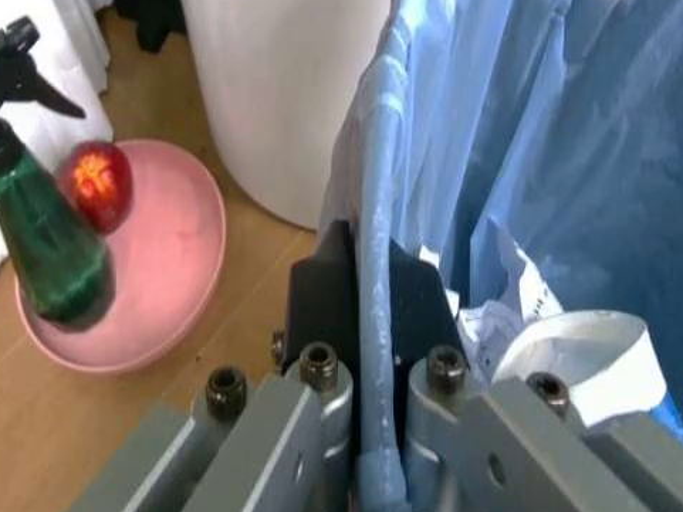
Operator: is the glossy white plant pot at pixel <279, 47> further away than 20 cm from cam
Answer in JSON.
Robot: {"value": true}
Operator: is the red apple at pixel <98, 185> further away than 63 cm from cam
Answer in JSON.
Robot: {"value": false}
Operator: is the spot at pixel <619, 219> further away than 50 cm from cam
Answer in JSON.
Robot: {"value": false}
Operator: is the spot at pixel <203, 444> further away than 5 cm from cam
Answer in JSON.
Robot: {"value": true}
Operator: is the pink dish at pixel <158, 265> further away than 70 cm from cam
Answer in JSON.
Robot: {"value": false}
